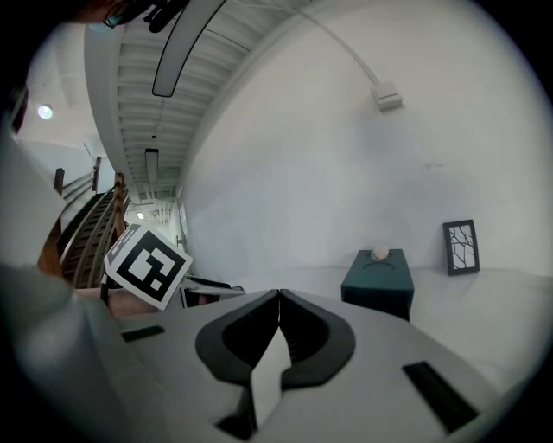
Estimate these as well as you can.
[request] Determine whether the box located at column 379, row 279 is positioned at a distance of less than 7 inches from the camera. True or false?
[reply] False
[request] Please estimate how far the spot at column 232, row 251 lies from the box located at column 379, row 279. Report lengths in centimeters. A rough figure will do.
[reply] About 105 centimeters
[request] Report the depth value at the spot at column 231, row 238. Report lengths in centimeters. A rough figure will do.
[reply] About 106 centimeters
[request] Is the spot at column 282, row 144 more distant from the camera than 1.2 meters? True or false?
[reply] False
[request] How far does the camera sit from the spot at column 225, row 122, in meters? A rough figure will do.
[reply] About 0.93 meters
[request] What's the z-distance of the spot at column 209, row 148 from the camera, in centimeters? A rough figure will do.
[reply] About 119 centimeters
